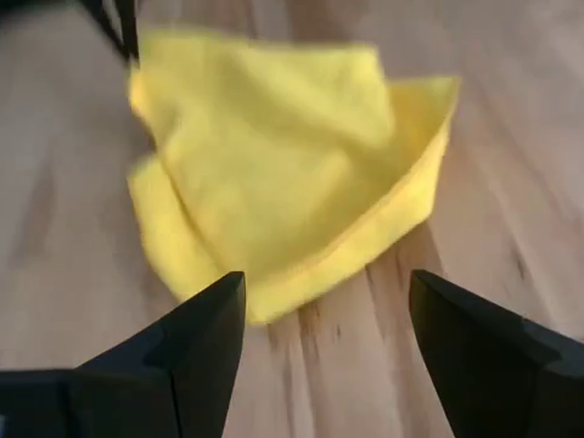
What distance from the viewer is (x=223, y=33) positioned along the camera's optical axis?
1.254ft

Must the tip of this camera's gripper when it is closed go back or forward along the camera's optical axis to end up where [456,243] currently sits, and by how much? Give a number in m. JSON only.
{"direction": "forward", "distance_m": 0.123}

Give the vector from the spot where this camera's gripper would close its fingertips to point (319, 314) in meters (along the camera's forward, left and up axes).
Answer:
(0.119, -0.005, -0.036)

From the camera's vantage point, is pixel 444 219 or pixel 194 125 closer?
pixel 444 219

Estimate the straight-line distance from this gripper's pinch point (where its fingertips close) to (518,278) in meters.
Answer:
0.156

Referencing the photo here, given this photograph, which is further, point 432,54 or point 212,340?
point 432,54

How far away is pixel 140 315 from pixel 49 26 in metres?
0.400

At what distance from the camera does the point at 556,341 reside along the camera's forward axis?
0.067 m

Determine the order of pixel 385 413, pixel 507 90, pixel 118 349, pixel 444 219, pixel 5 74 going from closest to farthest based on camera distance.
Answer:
pixel 118 349 → pixel 385 413 → pixel 444 219 → pixel 507 90 → pixel 5 74

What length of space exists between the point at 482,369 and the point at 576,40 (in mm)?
322

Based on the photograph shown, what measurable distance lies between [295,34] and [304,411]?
0.310 meters

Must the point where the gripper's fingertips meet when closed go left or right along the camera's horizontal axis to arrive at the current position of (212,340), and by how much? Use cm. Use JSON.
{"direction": "left", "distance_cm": 2.6}

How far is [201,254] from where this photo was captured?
0.264m

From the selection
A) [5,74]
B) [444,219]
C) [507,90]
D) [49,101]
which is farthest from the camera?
[5,74]

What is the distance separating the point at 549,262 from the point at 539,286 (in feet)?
0.053

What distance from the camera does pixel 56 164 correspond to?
1.107 ft

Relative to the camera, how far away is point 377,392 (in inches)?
7.93

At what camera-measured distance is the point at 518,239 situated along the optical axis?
22.6cm

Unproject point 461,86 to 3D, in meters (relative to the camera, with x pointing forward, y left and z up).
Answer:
(0.290, -0.125, 0.097)

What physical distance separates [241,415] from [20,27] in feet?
1.702

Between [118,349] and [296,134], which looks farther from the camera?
[296,134]

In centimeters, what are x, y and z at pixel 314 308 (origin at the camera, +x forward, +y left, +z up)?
(23.0, -1.3, -5.2)

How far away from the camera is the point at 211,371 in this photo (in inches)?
2.94

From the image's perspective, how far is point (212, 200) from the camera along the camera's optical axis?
27.2cm

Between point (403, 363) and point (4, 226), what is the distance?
315mm

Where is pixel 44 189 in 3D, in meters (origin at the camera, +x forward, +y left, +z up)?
(0.325, 0.204, 0.025)

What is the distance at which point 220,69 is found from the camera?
0.310 m
